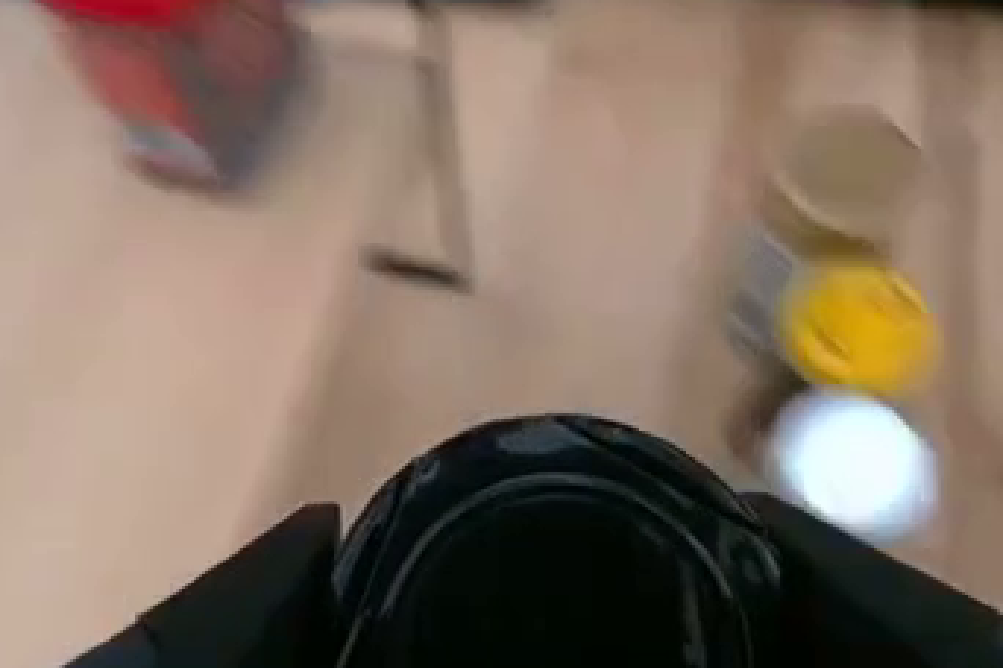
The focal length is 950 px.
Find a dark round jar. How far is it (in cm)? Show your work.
Pixel: (552, 654)
Endpoints: (315, 657), (790, 657)
Apparent span = 790 - 315 = 475 px
Actual span: about 4.3 cm
Distance from the camera = focal length * actual span / apparent span = 950 * 4.3 / 475 = 8.6 cm
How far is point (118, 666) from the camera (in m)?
0.067
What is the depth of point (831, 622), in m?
0.081
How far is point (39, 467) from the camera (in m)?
0.280
